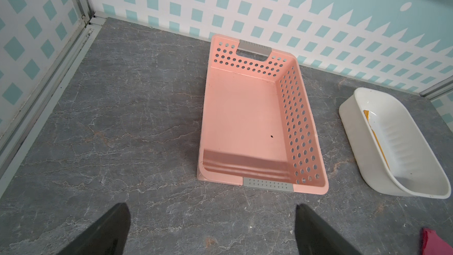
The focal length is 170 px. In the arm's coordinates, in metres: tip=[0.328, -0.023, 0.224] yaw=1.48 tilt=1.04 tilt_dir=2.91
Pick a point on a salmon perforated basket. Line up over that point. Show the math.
Salmon perforated basket: pixel (259, 149)
Where the gripper would land: (178, 225)
Error right in the picture ≈ 0.160 m
Error up in the picture ≈ 0.130 m
Picture right, in the arm's axes = (cos(yaw), sin(yaw)) = (cos(1.48), sin(1.48)) = (0.091, 0.996)
Picture up, in the arm's axes = (-sin(yaw), cos(yaw)) = (-0.996, 0.091)
Move = error right × picture right + error up × picture up = 0.160 × (0.091, 0.996) + 0.130 × (-0.996, 0.091) = (-0.115, 0.171) m
Target = tip + move = (0.328, -0.023) + (-0.115, 0.171) = (0.213, 0.148) m
Distance to move = √((-0.115)² + 0.171²) = 0.206 m
Lined up before the move (within 0.02 m)? 0.206 ≥ 0.02, so no
